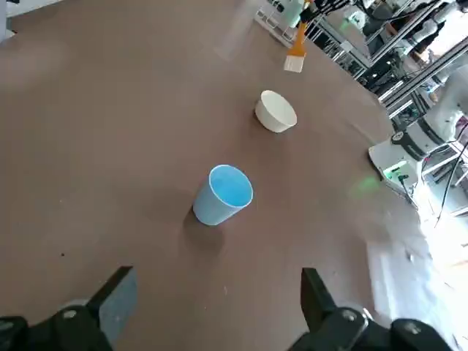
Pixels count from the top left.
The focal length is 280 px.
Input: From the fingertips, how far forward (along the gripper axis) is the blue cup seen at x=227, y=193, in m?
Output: About 0.311 m.
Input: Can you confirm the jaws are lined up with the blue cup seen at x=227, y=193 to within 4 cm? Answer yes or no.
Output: Yes.
